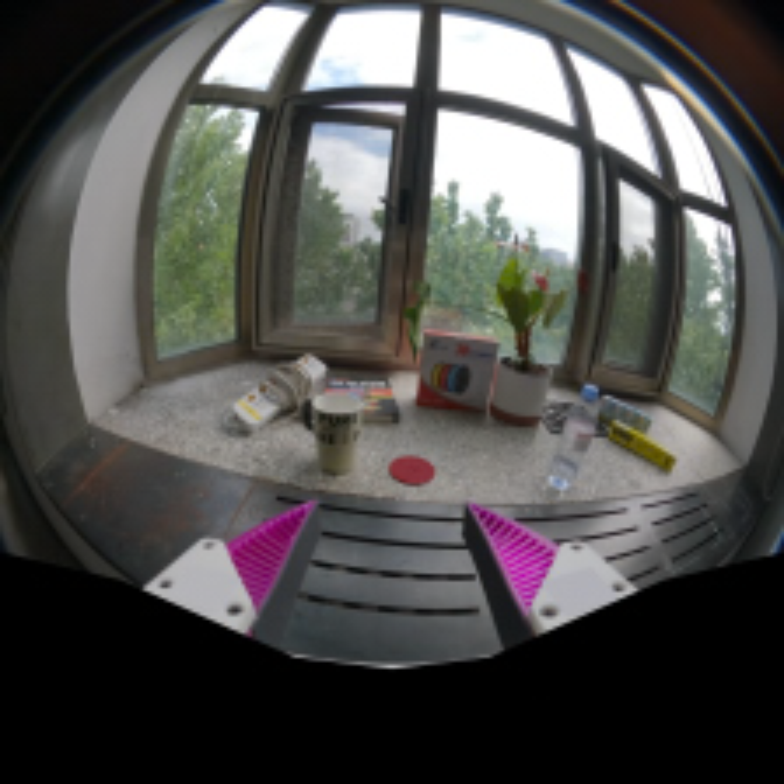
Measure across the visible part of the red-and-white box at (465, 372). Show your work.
Physical span ≈ 20.7 cm
Edge pixels: (420, 366), (492, 376)
Span in the image = √((492 - 420)² + (376 - 366)²) = 73 px
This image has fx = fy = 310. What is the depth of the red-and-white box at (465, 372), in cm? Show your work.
Depth = focal length · physical span / span in the image = 310 · 20.7 / 73 = 87.9 cm
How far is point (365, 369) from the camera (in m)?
1.128
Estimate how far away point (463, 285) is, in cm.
107.5
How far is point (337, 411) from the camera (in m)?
0.571
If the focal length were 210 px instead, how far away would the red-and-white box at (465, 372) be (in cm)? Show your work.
Depth = focal length · physical span / span in the image = 210 · 20.7 / 73 = 59.5 cm
